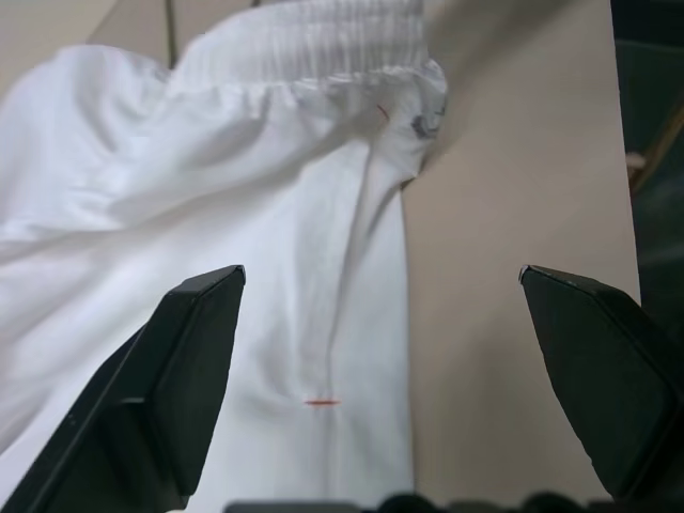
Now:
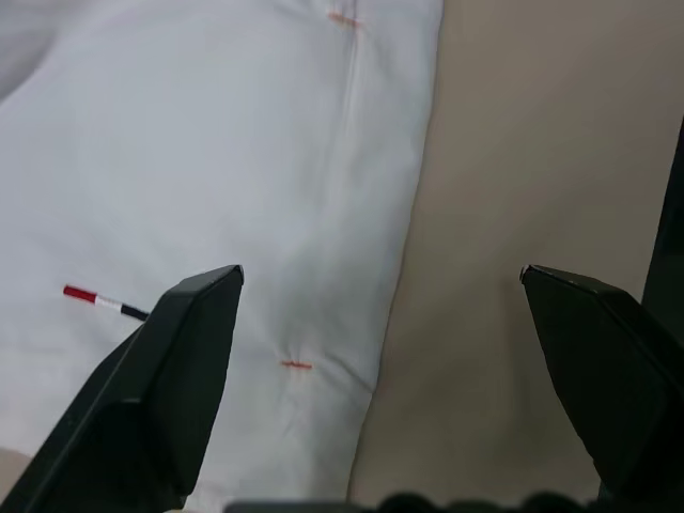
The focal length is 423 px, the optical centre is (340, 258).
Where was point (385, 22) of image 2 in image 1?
[364, 414]
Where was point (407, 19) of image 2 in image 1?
[384, 411]
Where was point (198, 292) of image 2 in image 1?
on the gripper
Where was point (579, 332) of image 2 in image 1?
on the gripper
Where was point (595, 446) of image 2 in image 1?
on the gripper
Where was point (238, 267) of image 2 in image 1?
on the gripper
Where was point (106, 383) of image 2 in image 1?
on the gripper
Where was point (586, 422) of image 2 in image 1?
on the gripper
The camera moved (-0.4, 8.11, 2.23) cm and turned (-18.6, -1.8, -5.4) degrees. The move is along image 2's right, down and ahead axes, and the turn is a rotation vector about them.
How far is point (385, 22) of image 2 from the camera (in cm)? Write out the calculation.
Same point in image 1: (364, 414)
Lens distortion: small
Corrected for the turn = (364, 414) rotated by (18.6, 1.8, 5.4) degrees = (368, 273)
Parallax in y = 273 - 22 = 251 px
Pixels from centre = 273 - 258 = 15 px
Depth = (focal length * move down - pixels from centre * move ahead) / parallax = (423 * 8.11 - 15 * 2.23) / 251 = (3430.53 - 33.45) / 251 = 3397.08 / 251 = 13.5 cm
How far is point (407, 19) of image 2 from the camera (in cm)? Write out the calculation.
Same point in image 1: (384, 411)
Lens distortion: small
Corrected for the turn = (384, 411) rotated by (18.6, 1.8, 5.4) degrees = (387, 272)
Parallax in y = 272 - 19 = 253 px
Pixels from centre = 272 - 258 = 14 px
Depth = (focal length * move down - pixels from centre * move ahead) / parallax = (423 * 8.11 - 14 * 2.23) / 253 = (3430.53 - 31.22) / 253 = 3399.31 / 253 = 13.4 cm
